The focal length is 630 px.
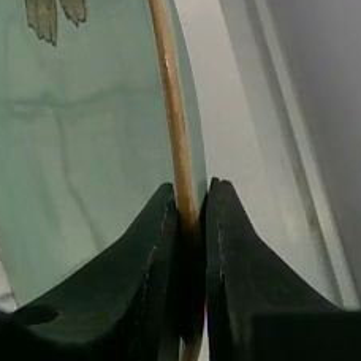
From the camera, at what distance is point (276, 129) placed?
0.429m

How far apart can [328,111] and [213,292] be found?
368 mm

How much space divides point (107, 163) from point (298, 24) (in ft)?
0.992

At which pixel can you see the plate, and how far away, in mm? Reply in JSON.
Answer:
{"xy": [51, 94], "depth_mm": 205}

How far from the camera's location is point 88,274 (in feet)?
0.306

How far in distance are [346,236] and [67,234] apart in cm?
26.7

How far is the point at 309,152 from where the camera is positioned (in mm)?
435

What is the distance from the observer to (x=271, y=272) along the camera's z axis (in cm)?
9.1

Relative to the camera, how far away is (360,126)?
0.409 meters

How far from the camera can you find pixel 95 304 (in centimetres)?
8.1

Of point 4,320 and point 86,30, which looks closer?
point 4,320

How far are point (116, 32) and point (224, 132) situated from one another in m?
0.243

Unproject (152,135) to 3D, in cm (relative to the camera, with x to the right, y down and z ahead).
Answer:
(-0.7, -1.2, 16.3)

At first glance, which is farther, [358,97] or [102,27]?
[358,97]

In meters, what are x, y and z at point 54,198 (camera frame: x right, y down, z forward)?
(-0.043, 0.006, 0.222)

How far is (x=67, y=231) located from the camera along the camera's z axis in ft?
0.717

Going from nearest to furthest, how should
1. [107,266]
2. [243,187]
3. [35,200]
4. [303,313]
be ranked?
1. [303,313]
2. [107,266]
3. [35,200]
4. [243,187]

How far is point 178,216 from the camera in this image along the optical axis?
0.120m
